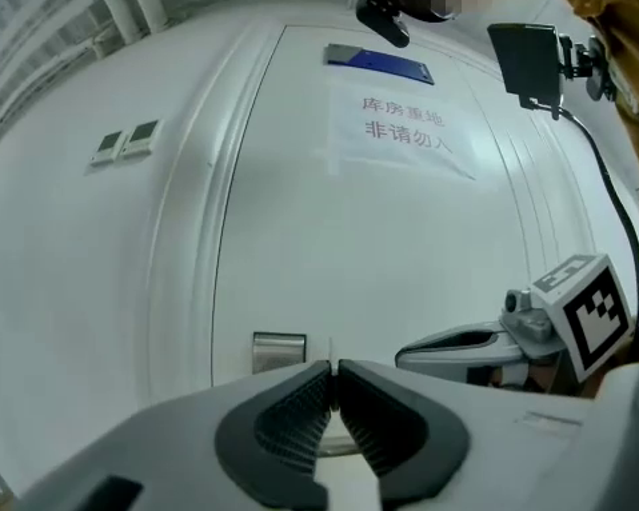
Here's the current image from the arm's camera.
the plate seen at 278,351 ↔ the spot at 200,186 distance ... 28.1 centimetres
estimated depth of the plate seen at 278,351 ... 24.1 centimetres
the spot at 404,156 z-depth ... 34.8 centimetres
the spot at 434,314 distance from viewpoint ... 26.7 centimetres
